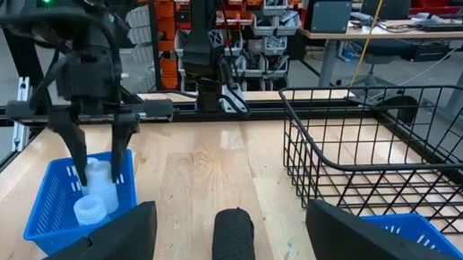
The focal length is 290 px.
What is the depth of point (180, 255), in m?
0.332
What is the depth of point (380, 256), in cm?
6.7
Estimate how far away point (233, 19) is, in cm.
203.2
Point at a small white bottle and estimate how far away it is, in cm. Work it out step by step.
Position in the image: (98, 169)
Opposite edges: (87, 189), (116, 184)
Size in pixels = √((116 − 87)² + (189 − 184)²) = 29 px
Physical size ≈ 3.3 cm
Distance = focal length × physical size / size in pixels = 290 × 3.3 / 29 = 33.0 cm
